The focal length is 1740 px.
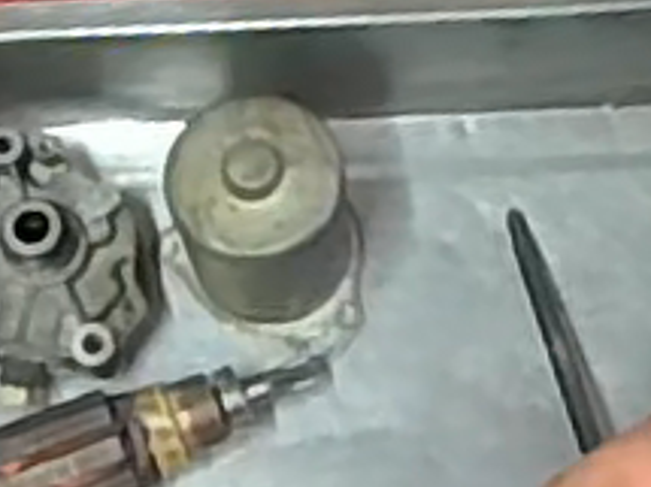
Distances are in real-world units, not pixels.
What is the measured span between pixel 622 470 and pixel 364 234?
24.8 centimetres

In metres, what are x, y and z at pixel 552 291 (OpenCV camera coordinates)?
(0.068, 0.015, 0.523)

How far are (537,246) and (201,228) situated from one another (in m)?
0.11

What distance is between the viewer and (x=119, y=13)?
1.737ft

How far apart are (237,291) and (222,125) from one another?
7.0 cm

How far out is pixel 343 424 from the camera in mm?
520

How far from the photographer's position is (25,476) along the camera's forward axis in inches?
19.00

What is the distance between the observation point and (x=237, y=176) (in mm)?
470

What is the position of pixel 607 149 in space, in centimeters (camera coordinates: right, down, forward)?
(8.8, -2.9, 54.3)

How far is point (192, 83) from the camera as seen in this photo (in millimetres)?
550

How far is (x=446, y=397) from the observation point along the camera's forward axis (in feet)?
1.70

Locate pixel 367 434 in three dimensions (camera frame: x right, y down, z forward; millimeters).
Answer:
(13, 57, 518)

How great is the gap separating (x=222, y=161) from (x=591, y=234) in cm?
12.9

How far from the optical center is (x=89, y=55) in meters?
0.55

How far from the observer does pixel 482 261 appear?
0.53 meters

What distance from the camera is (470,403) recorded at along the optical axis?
51.8 centimetres
